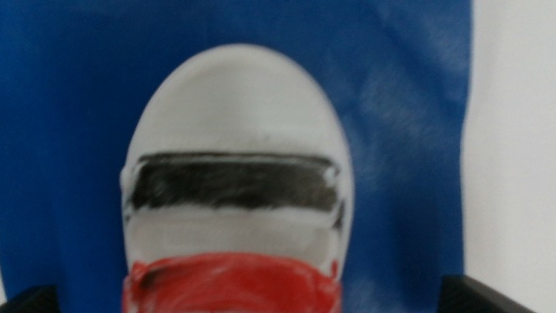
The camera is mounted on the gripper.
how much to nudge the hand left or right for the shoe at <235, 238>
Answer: 0.008 metres left
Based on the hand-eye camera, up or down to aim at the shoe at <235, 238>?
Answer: Up
